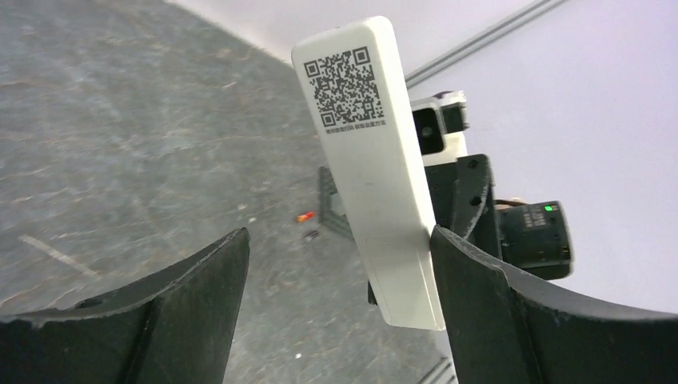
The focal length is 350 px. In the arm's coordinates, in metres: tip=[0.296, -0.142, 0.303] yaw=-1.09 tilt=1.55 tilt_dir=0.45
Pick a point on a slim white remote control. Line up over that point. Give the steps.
Slim white remote control: at (347, 60)
Going straight down, the gripper lands at: (76, 345)
Error right in the picture ≈ -0.048 m (measured parallel to the ground, though from here the point appears right of the landing spot)
Error up in the picture ≈ 0.032 m
Picture right, in the arm's axes = (cos(yaw), sin(yaw)) = (cos(-1.09), sin(-1.09)) = (0.462, -0.887)
Picture up, in the arm's axes = (-sin(yaw), cos(yaw)) = (0.887, 0.462)
Move = error right · picture right + error up · picture up = -0.048 · (0.462, -0.887) + 0.032 · (0.887, 0.462) = (0.006, 0.057) m
Target = tip + move = (0.296, -0.142) + (0.006, 0.057) = (0.302, -0.085) m
Distance to move = √(0.006² + 0.057²) = 0.057 m
Lined up to begin with (within 0.02 m)? 0.057 ≥ 0.02, so no
